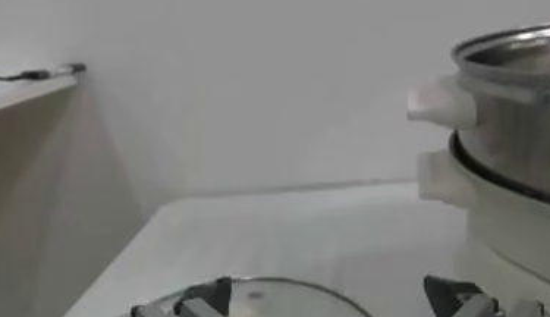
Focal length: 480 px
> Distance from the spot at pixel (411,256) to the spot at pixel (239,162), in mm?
~320 mm
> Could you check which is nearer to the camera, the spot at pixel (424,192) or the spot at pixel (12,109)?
The spot at pixel (424,192)
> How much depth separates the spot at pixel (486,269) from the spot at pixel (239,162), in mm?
~399 mm
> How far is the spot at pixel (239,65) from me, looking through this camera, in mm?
~691 mm
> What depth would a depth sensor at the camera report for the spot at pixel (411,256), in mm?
~506 mm
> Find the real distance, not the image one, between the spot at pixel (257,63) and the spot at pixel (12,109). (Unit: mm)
~396 mm
